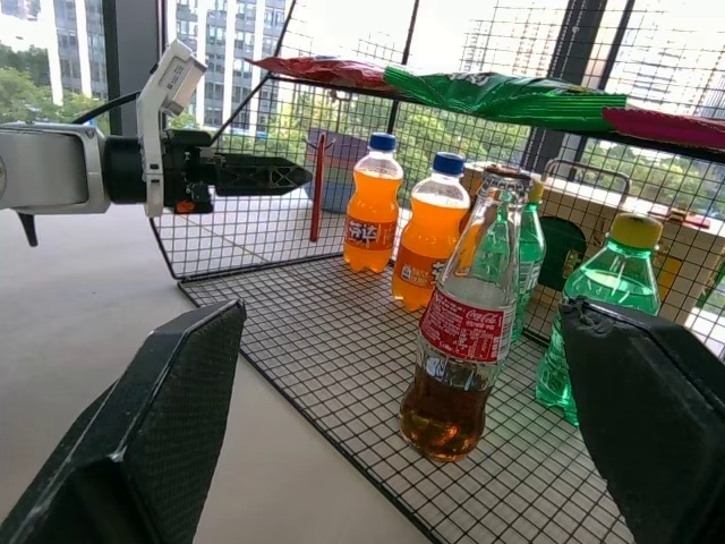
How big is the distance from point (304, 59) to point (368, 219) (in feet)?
0.636

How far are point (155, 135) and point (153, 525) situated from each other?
0.302 meters

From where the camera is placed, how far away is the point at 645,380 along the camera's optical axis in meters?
0.069

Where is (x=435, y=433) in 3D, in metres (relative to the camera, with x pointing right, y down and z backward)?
(0.048, 0.101, -0.276)

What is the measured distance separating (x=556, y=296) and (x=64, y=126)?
0.465 metres

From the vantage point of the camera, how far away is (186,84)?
12.53 inches

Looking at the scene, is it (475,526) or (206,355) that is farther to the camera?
(475,526)

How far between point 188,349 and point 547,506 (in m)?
0.268

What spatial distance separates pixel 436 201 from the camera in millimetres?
417

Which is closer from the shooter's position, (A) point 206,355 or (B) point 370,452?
(A) point 206,355

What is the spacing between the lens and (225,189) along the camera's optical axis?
34.3cm

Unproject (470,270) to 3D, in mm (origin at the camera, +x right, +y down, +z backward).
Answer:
(64, 0, -255)

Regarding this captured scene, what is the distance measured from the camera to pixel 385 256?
0.514m

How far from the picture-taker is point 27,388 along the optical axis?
279 millimetres

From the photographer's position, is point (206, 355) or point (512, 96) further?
point (512, 96)

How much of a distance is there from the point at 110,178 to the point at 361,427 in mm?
244

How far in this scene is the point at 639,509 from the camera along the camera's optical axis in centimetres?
7.1

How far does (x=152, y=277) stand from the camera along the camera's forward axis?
1.440 ft

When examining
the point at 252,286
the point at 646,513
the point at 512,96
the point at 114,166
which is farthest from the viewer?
the point at 252,286

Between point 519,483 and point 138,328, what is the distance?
300 mm

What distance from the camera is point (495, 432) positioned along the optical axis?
31.9 cm

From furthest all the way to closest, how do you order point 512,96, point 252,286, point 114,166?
point 252,286 > point 114,166 > point 512,96

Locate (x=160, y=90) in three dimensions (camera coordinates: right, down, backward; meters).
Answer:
(-0.138, -0.126, -0.309)
